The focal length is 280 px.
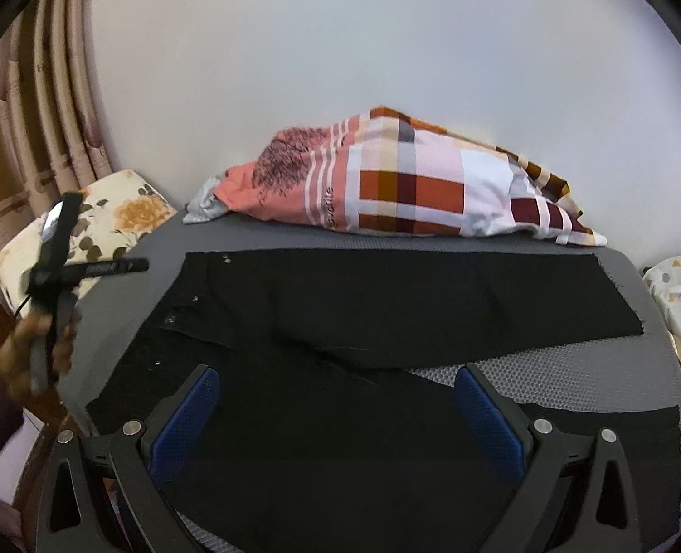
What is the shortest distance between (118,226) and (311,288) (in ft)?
2.157

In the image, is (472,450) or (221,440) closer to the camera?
(472,450)

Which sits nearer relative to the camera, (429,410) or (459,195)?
(429,410)

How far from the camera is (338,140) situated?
1.640 ft

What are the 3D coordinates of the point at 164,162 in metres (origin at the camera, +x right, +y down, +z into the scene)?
(-0.597, -0.393, 0.756)

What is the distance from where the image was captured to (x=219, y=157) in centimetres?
69.5

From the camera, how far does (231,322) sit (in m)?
0.336

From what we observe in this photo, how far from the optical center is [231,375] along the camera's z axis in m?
0.274

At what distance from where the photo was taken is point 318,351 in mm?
291

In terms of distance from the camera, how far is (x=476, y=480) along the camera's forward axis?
14.7 cm

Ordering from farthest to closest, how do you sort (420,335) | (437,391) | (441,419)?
(420,335) > (437,391) > (441,419)

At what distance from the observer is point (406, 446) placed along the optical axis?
18.7cm

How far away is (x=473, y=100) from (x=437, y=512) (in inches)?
25.04

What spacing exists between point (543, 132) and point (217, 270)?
0.693 metres

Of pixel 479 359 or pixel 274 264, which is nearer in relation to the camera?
pixel 479 359

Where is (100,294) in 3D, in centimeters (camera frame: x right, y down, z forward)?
(-53.7, 3.6, 45.3)

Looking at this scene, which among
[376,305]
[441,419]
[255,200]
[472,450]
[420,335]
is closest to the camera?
[472,450]

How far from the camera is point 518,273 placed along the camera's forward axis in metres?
0.364

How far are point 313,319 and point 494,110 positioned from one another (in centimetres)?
53.1

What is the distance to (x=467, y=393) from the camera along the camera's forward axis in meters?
0.097

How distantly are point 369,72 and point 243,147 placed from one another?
38.2cm

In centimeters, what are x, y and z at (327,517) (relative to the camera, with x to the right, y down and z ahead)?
(-0.9, 18.0, 15.0)

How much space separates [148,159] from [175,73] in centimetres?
35.2
